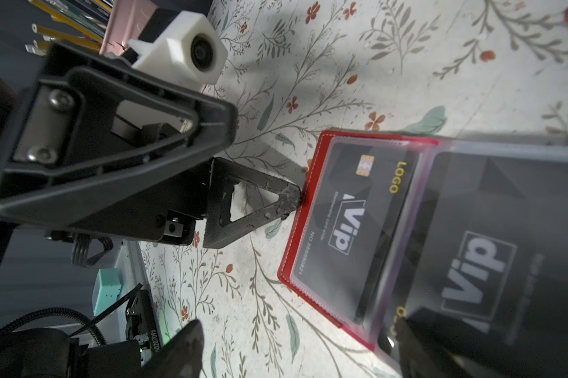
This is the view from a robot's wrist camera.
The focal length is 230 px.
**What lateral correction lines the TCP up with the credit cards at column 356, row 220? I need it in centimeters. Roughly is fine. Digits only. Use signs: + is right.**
3

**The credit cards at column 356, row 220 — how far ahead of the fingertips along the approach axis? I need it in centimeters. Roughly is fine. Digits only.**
5

